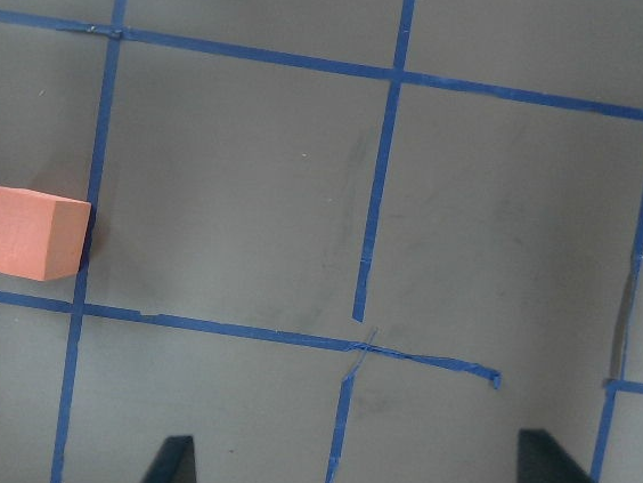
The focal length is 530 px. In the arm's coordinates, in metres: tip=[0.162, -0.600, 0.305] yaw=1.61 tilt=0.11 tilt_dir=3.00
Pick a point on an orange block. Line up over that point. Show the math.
Orange block: at (31, 232)
Going straight down, the gripper lands at: (322, 317)
Gap right in the picture ≈ -0.221 m
Gap up in the picture ≈ 0.078 m
Picture right, in the arm's axes = (cos(yaw), sin(yaw)) = (cos(1.61), sin(1.61)) = (-0.039, 0.999)
Picture up, in the arm's axes = (-sin(yaw), cos(yaw)) = (-0.999, -0.039)
Move = gap right · picture right + gap up · picture up = -0.221 · (-0.039, 0.999) + 0.078 · (-0.999, -0.039) = (-0.069, -0.224) m
Target = tip + move = (0.162, -0.600) + (-0.069, -0.224) = (0.093, -0.824) m
Length of the move = √((-0.069)² + (-0.224)²) = 0.234 m
Lined up already (within 0.02 m)? 0.234 ≥ 0.02, so no
